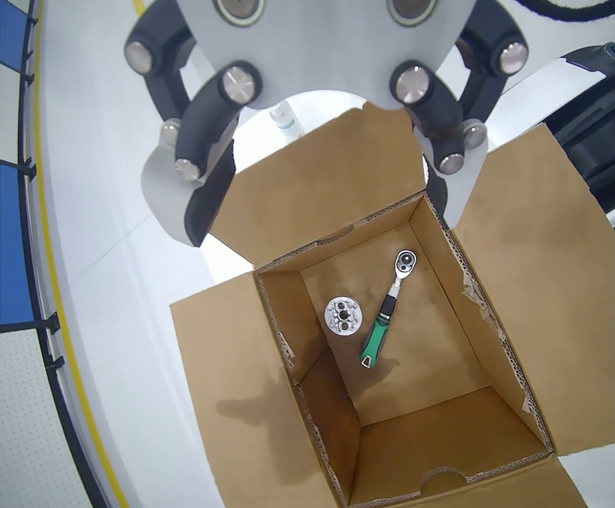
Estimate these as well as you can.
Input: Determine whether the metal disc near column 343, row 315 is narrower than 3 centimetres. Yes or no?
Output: no
